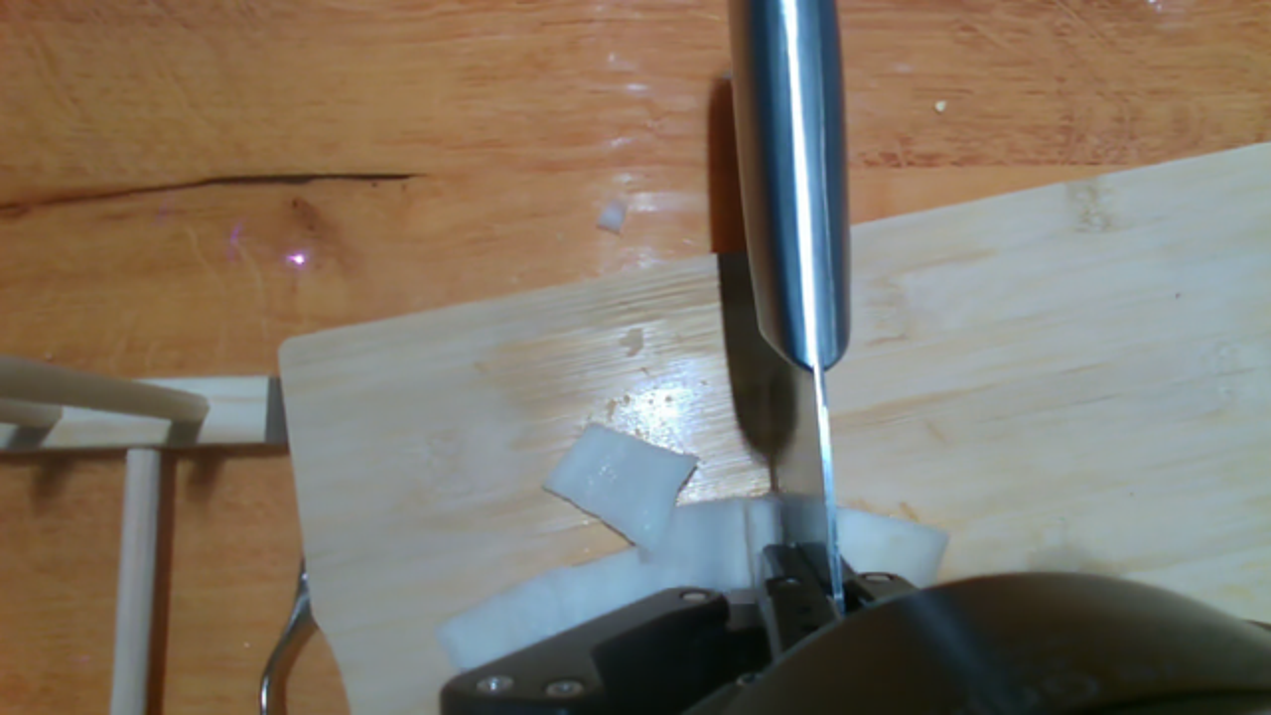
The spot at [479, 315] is 0.015 metres above the tabletop.
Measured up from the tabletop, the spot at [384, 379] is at 0.016 metres.
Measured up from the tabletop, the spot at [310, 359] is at 0.016 metres.
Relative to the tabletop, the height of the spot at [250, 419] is 0.018 metres.
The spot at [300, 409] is 0.016 metres above the tabletop.
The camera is 0.271 metres above the tabletop.
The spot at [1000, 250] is 0.015 metres above the tabletop.
